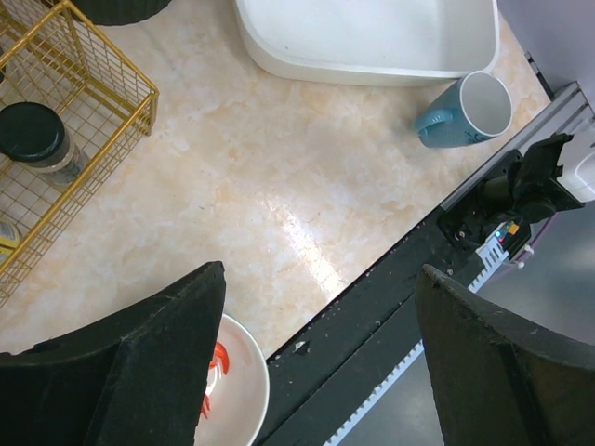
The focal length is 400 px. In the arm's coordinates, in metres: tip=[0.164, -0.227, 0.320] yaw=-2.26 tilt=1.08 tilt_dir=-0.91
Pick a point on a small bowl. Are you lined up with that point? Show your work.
Small bowl: pixel (236, 390)
Where the gripper would land if it went straight down: (208, 284)
Gap right in the image ≈ 0.029 m
Gap up in the image ≈ -0.107 m
Image right, in the arm's axes = (cos(yaw), sin(yaw)) = (cos(-2.26), sin(-2.26)) = (-0.636, -0.772)
Image up, in the arm's axes = (-sin(yaw), cos(yaw)) = (0.772, -0.636)
Move = gap right × image right + gap up × image up = 0.029 × (-0.636, -0.772) + (-0.107) × (0.772, -0.636) = (-0.101, 0.046) m
New position = tip + move = (0.164, -0.227) + (-0.101, 0.046) = (0.063, -0.181) m
Distance to move = √((-0.101)² + 0.046²) = 0.111 m
Lined up (within 0.02 m)? 0.111 ≥ 0.02, so no
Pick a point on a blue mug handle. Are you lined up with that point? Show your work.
Blue mug handle: pixel (436, 116)
Where the gripper would land if it went straight down: (208, 284)
Gap right in the image ≈ 0.242 m
Gap up in the image ≈ 0.198 m
Image right, in the arm's axes = (cos(yaw), sin(yaw)) = (cos(-2.26), sin(-2.26)) = (-0.636, -0.772)
Image up, in the arm's axes = (-sin(yaw), cos(yaw)) = (0.772, -0.636)
Move = gap right × image right + gap up × image up = 0.242 × (-0.636, -0.772) + 0.198 × (0.772, -0.636) = (-0.001, -0.313) m
New position = tip + move = (0.164, -0.227) + (-0.001, -0.313) = (0.163, -0.540) m
Distance to move = √((-0.001)² + (-0.313)²) = 0.313 m
Lined up (within 0.02 m)? 0.313 ≥ 0.02, so no
